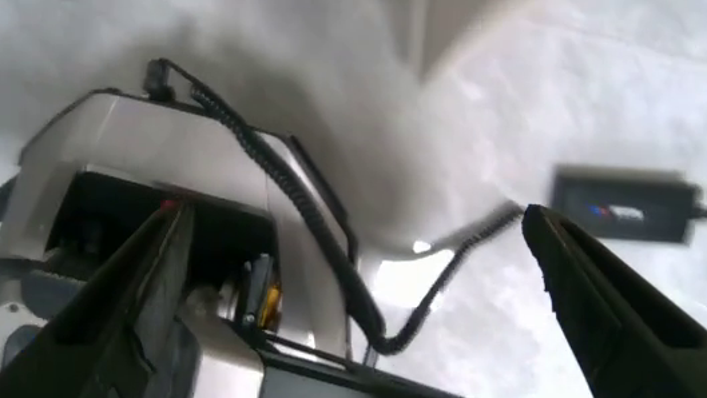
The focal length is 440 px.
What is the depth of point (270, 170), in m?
0.503
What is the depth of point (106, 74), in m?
0.758
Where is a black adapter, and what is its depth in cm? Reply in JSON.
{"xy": [623, 205], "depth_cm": 67.8}
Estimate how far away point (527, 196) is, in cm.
72.2
